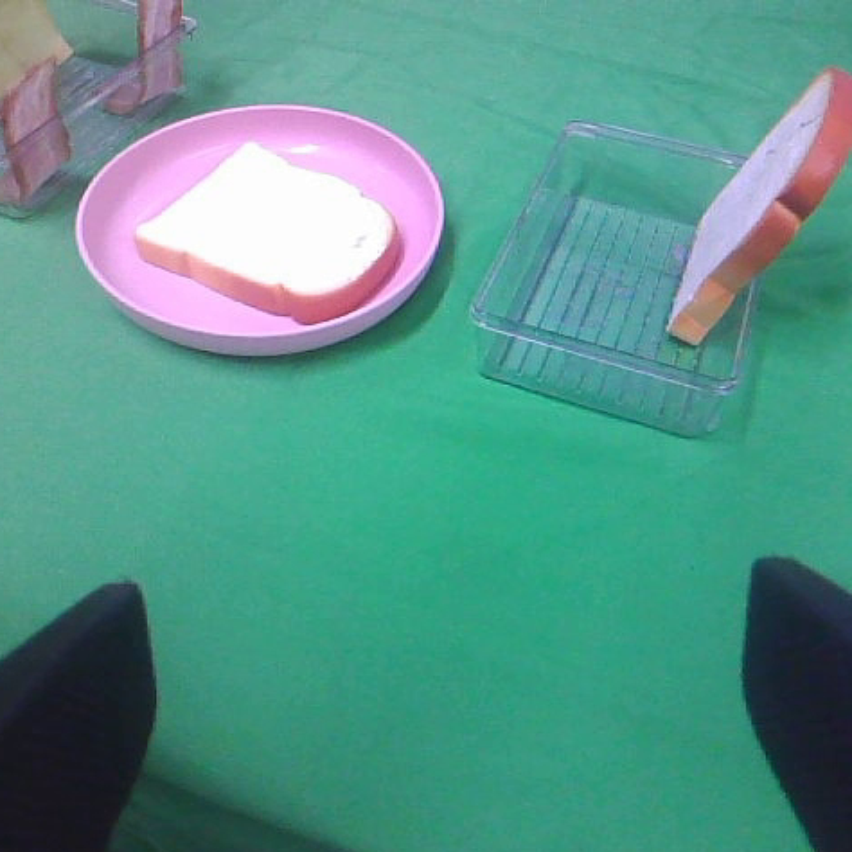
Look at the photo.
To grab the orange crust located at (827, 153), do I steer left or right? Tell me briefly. Right!
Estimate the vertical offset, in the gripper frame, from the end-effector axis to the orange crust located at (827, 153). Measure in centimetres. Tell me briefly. Approximately 3.0 cm up.
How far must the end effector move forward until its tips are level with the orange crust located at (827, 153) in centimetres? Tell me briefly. 31.7 cm from the fingertips.
